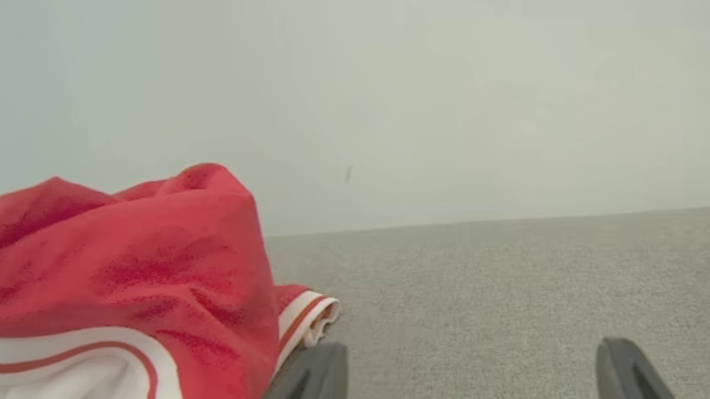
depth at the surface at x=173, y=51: 64.9 centimetres
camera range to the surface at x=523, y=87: 59.5 centimetres
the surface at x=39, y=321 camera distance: 22.0 centimetres
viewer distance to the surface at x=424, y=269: 39.3 centimetres
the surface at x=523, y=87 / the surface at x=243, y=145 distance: 27.3 centimetres
